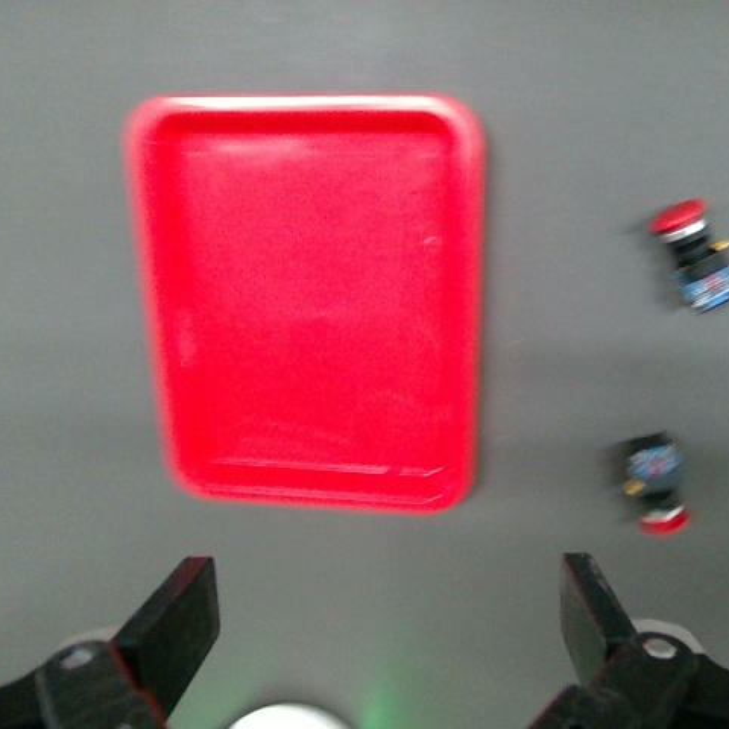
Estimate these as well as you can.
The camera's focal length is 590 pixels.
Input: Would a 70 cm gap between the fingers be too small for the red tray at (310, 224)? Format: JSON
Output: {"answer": false}
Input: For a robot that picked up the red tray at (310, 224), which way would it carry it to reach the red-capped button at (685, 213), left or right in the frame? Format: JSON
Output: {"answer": "right"}
